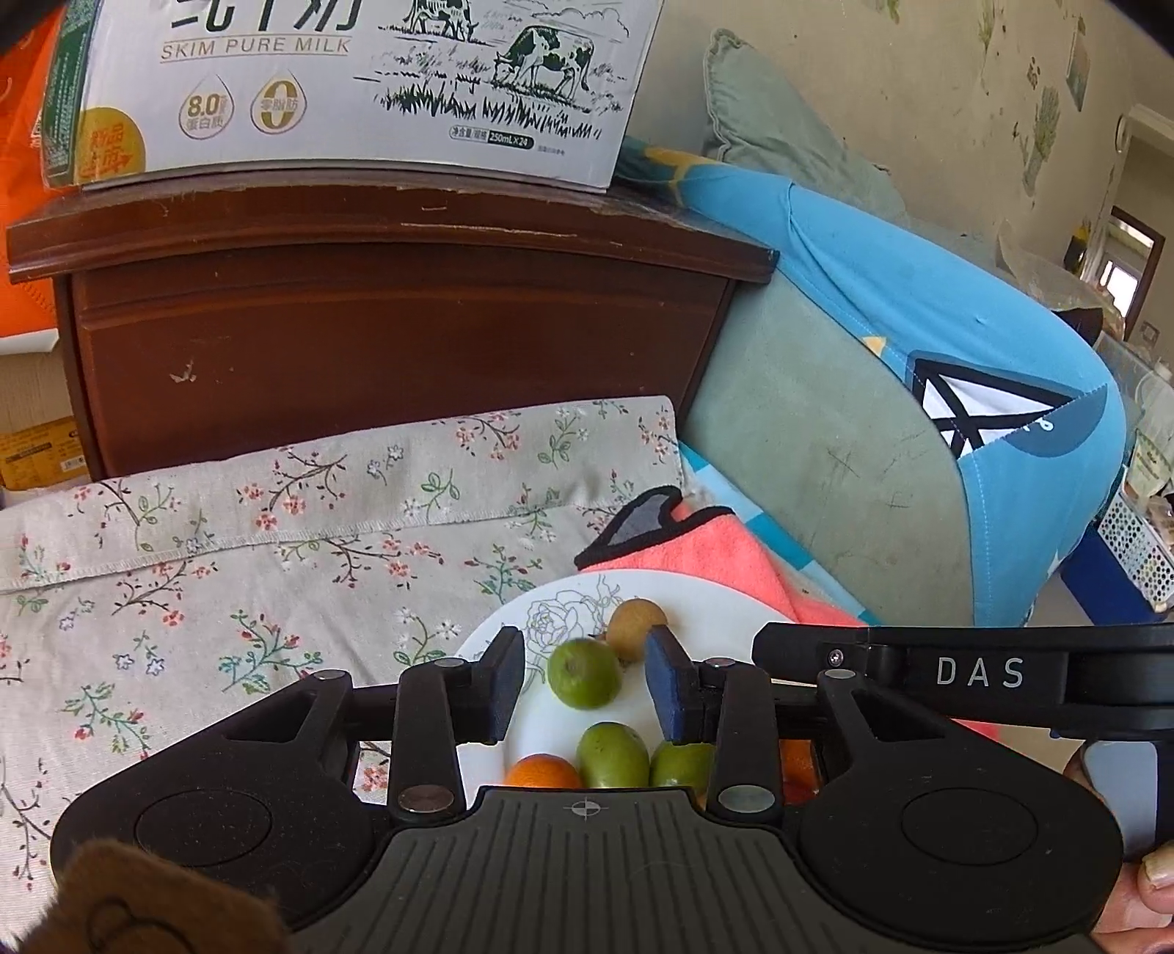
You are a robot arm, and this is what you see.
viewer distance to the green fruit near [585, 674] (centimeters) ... 21.0
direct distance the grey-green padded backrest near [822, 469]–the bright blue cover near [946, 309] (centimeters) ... 14.9
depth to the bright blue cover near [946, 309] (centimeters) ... 27.3
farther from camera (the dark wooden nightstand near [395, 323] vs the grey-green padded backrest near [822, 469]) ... grey-green padded backrest
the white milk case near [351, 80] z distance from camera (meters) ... 0.204
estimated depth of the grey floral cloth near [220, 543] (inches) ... 9.3
